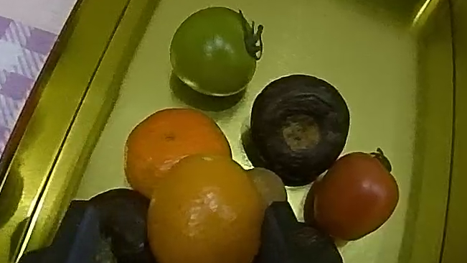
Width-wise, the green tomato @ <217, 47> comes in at 0.035 m.
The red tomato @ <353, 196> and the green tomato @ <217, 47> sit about 0.077 m from each other.
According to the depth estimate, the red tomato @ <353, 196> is 0.150 m from the camera.
